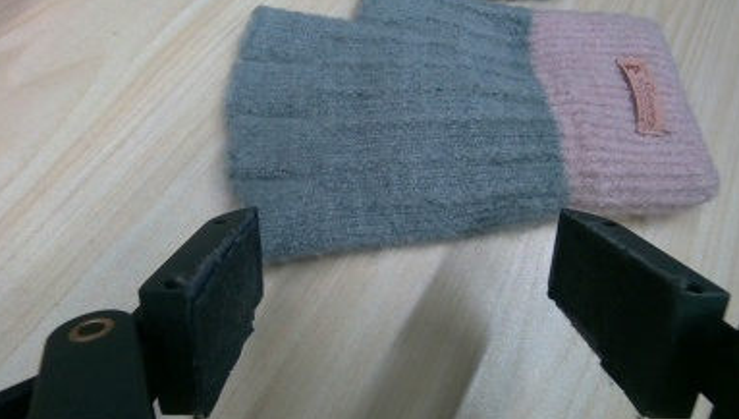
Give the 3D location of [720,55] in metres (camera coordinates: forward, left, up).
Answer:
(0.184, -0.156, 0.068)

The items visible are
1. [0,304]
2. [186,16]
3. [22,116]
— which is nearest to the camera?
[0,304]

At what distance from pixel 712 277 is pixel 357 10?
0.158 meters

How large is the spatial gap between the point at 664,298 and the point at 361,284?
75 mm

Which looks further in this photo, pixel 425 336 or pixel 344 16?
pixel 344 16

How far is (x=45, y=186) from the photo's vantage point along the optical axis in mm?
120

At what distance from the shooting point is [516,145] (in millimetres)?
142

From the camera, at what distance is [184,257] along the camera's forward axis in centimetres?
7.0

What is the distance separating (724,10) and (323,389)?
0.802 ft

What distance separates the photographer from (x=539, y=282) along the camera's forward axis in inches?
5.08

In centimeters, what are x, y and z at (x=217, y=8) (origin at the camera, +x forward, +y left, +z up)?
(15.4, 5.6, 7.4)

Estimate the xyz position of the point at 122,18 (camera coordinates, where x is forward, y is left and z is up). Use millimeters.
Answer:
(147, 87, 67)

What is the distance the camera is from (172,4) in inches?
5.99

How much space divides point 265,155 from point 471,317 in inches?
3.12

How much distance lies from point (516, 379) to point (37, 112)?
163 mm

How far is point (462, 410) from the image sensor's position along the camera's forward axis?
11.2 cm

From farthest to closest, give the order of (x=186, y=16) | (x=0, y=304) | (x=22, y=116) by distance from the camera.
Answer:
1. (x=186, y=16)
2. (x=22, y=116)
3. (x=0, y=304)

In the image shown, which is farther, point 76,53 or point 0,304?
point 76,53

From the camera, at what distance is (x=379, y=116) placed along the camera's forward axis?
140 millimetres

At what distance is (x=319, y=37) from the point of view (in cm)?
14.8

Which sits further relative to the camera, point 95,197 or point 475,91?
point 475,91

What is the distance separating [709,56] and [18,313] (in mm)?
268

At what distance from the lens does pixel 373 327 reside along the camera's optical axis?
4.61 inches
